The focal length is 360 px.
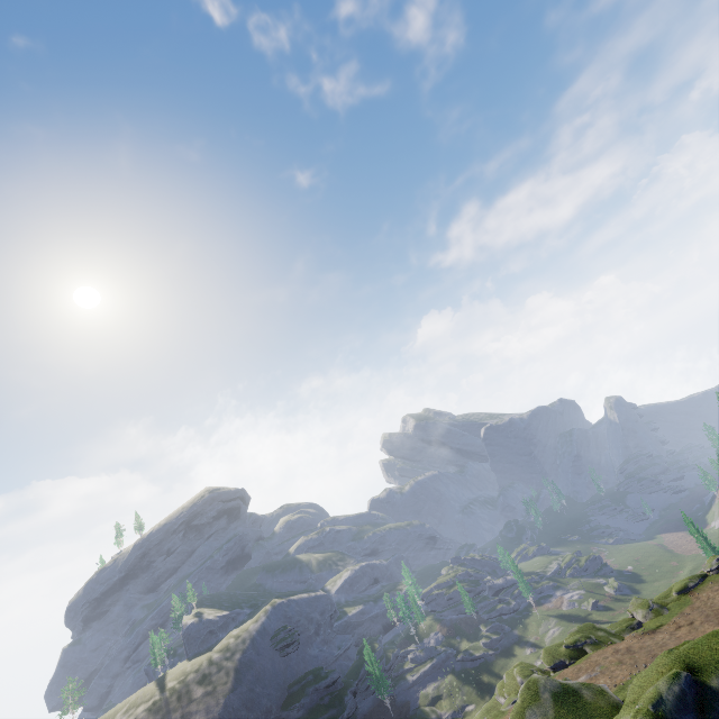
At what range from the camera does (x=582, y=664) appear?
44.2 m

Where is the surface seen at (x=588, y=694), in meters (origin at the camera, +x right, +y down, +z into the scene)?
(19.03, 27.91, 29.92)

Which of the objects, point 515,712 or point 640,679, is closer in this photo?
point 640,679

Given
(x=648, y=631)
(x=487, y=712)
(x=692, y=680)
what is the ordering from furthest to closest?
(x=487, y=712)
(x=648, y=631)
(x=692, y=680)

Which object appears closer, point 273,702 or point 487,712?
point 487,712

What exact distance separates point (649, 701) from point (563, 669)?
1062 inches

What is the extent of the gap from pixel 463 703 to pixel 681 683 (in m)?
75.5

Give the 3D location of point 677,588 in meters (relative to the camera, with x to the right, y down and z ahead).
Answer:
(47.18, 33.86, 53.25)

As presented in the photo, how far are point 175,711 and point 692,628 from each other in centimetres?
9433

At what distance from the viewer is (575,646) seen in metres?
47.4

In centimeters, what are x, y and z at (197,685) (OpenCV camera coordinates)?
(-3593, 7223, 7956)

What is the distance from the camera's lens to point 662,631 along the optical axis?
152ft

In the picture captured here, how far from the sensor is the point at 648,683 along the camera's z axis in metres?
26.6

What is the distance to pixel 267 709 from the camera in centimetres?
7812

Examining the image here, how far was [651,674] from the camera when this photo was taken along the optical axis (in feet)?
88.5

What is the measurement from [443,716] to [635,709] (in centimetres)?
7429

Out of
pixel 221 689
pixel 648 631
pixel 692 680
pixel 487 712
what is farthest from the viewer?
pixel 221 689

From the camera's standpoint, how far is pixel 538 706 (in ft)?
98.8

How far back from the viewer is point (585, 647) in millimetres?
46844

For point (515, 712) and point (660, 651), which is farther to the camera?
point (660, 651)

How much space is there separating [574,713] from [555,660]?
74.8 ft

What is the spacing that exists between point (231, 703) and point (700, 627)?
86.1 metres

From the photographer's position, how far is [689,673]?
25.4m
